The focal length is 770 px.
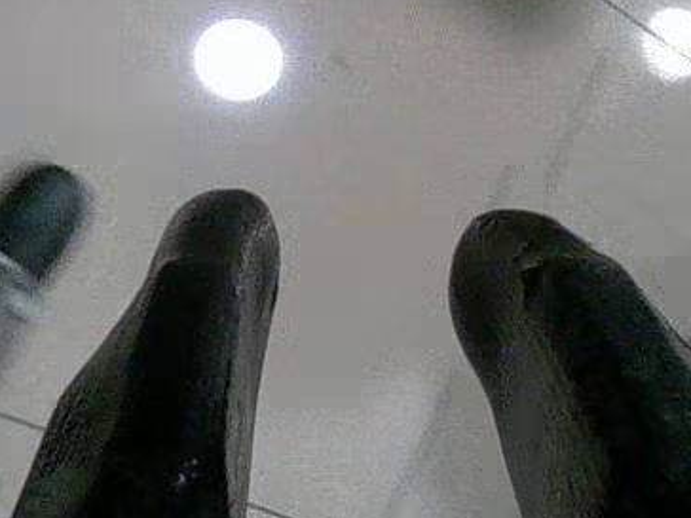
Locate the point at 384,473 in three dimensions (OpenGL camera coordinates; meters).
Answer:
(0.035, -0.196, -0.735)

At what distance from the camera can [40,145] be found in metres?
0.58

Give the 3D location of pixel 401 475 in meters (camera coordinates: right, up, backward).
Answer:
(0.051, -0.200, -0.742)

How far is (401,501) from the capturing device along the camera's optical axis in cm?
74.6

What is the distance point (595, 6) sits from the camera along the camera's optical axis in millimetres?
723

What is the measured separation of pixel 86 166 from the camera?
1.958 ft

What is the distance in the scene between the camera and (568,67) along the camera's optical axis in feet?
2.37

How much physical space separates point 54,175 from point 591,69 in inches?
19.60

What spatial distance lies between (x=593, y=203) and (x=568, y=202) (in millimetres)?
29

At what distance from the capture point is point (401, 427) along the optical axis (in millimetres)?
731

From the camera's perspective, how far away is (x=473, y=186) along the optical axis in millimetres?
705

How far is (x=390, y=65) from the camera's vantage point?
0.66 meters

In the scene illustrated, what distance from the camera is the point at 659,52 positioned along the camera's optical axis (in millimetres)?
757

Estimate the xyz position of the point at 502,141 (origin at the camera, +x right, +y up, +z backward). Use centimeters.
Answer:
(14.3, 10.9, -70.9)
